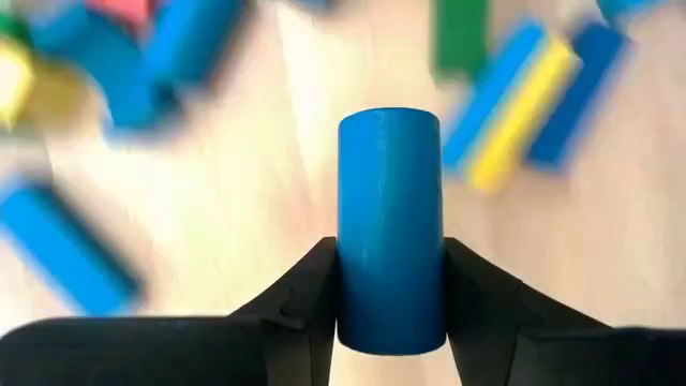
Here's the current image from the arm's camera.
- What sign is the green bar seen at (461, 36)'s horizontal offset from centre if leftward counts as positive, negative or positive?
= negative
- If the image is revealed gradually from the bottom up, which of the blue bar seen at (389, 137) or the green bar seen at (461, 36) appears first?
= the blue bar
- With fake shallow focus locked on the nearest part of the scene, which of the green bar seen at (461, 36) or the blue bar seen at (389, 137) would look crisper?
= the blue bar
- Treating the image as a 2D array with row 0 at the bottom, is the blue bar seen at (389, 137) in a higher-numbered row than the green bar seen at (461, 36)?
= no
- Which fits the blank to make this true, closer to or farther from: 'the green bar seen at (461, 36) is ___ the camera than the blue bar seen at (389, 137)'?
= farther from
